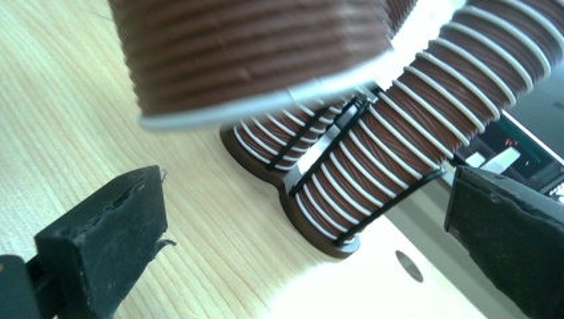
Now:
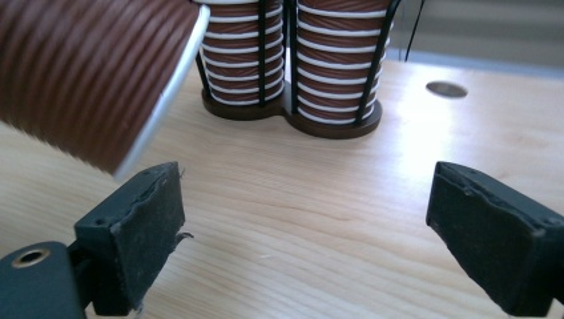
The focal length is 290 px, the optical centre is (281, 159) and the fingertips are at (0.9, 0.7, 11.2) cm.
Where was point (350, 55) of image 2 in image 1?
[373, 186]
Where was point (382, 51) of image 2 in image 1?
[397, 202]
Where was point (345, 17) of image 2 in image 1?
[390, 156]
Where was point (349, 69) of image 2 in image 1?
[363, 196]
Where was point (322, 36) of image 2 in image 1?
[362, 156]
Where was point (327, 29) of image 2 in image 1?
[370, 154]
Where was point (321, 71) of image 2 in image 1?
[340, 179]
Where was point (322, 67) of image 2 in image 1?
[344, 177]
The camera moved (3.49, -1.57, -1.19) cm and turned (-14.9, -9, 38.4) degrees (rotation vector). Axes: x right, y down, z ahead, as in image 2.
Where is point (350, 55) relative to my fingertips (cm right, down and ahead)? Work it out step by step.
In image 1: (373, 186)
Lens distortion: small
Corrected for the turn = (373, 186) rotated by (14.9, 9, -38.4) degrees = (398, 29)
Disparity in x = 398 - 350 = 48 px
Pixels from centre = 398 - 281 = 117 px
Depth = (focal length · move right - pixels from centre · move ahead) / disparity = (290 · 3.49 - 117 · (-1.19)) / 48 = (1012.1 - (-139.23)) / 48 = 1151.33 / 48 = 24.0 cm
Right of the camera = (x - centre x) · depth / focal length = (350 - 281) · 24.0 / 290 = 5.7 cm
Down from the camera = (y - centre y) · depth / focal length = (55 - 159) · 24.0 / 290 = -8.6 cm
From the fingertips = (right, down, depth) - fingertips = (5.7, -8.6, 24.0) - (0.9, 0.7, 11.2) = (4.8, -9.3, 12.8) cm
Between the fingers? no
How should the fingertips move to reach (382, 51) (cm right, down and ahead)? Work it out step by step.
In image 1: (397, 202)
Lens distortion: small
Corrected for the turn = (397, 202) rotated by (14.9, 9, -38.4) degrees = (431, 25)
Disparity in x = 431 - 382 = 49 px
Pixels from centre = 431 - 281 = 150 px
Depth = (focal length · move right - pixels from centre · move ahead) / disparity = (290 · 3.49 - 150 · (-1.19)) / 49 = (1012.1 - (-178.5)) / 49 = 1190.6 / 49 = 24.3 cm
Right of the camera = (x - centre x) · depth / focal length = (382 - 281) · 24.3 / 290 = 8.5 cm
Down from the camera = (y - centre y) · depth / focal length = (51 - 159) · 24.3 / 290 = -9.0 cm
From the fingertips = (right, down, depth) - fingertips = (8.5, -9.0, 24.3) - (0.9, 0.7, 11.2) = (7.6, -9.7, 13.1) cm
Between the fingers? no
